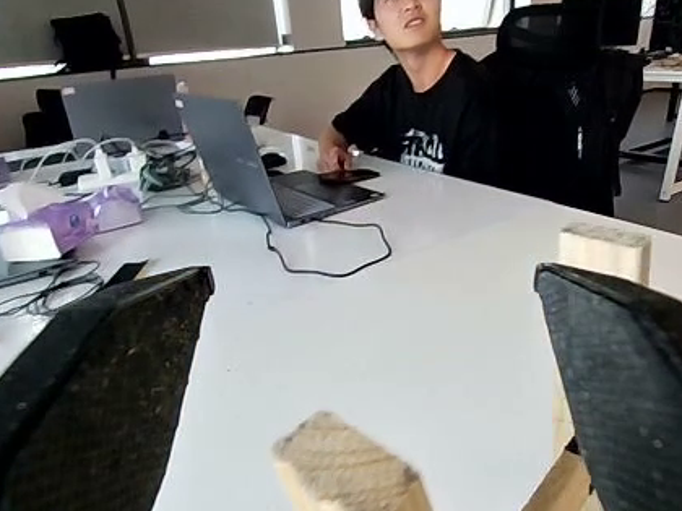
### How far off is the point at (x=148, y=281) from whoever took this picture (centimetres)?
9 cm.

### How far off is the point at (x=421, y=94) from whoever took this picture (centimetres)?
114 cm.

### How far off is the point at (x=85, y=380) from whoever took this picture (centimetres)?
6 cm.

